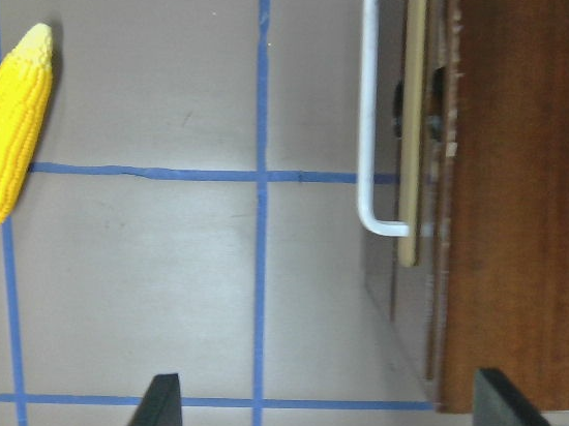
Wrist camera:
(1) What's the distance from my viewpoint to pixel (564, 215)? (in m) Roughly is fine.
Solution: Maybe 0.27 metres.
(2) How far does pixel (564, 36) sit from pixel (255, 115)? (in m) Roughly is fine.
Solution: 0.27 metres or so.
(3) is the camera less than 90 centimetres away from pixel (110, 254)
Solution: yes
